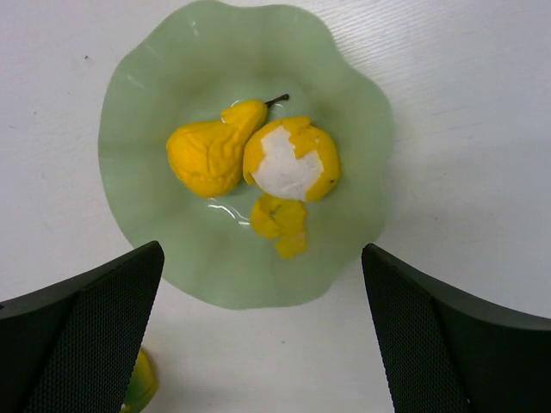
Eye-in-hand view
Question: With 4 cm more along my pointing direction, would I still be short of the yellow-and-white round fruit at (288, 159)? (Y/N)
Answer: Y

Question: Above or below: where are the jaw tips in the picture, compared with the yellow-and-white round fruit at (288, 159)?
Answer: below

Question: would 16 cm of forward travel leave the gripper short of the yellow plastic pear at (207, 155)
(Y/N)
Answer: N

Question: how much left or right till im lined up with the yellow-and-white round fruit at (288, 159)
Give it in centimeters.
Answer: right 1.5

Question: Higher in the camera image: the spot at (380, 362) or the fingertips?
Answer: the fingertips

